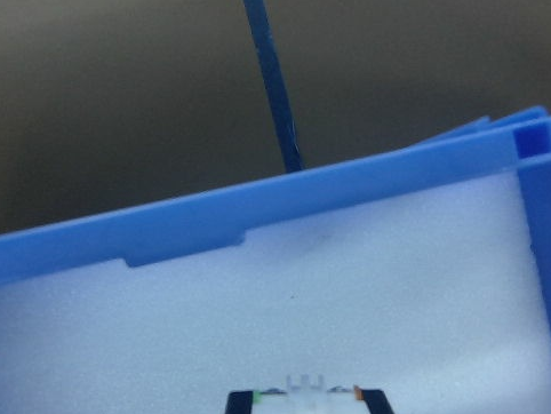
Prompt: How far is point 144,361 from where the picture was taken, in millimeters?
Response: Roughly 267 mm.

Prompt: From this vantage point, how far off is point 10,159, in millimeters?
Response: Roughly 266 mm.

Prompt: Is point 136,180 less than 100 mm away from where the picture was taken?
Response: No.

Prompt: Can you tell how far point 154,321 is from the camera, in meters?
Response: Roughly 0.268 m.

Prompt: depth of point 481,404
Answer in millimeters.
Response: Roughly 285 mm.

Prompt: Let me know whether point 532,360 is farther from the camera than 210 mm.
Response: Yes.

